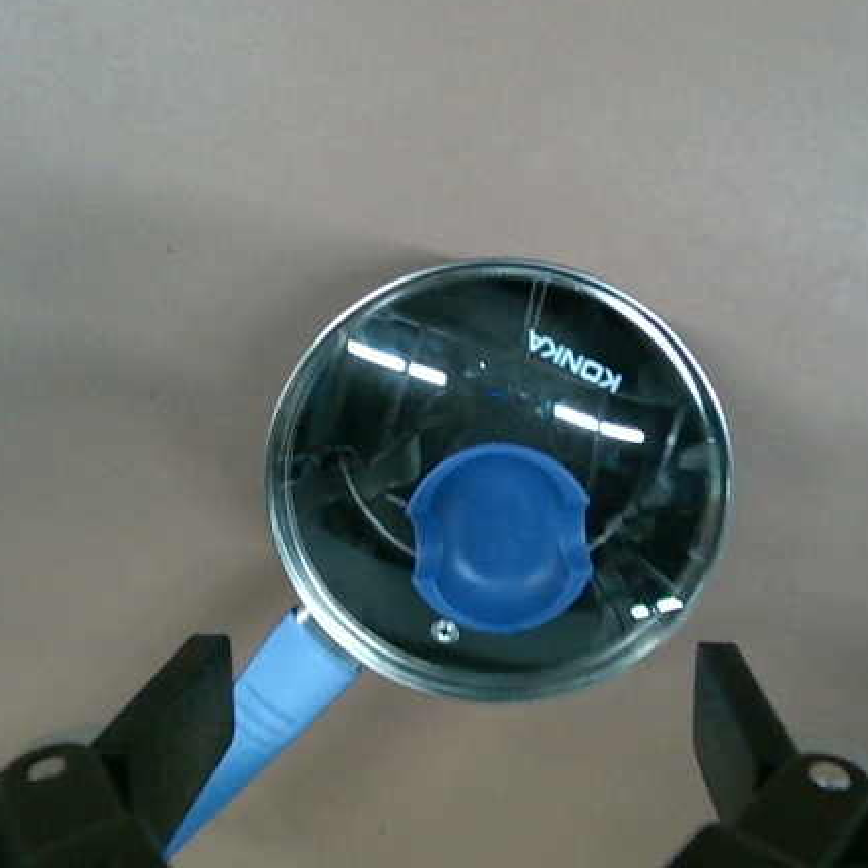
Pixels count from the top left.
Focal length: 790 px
L/R of the blue handle near column 293, row 675 w.r.t. gripper: Left
TCP correction for the blue knob: Right: 0.5 cm, up: 1.6 cm
the blue handle near column 293, row 675 approach depth from the fingertips: 13.7 cm
tool tip to the blue knob along axis: 8.3 cm
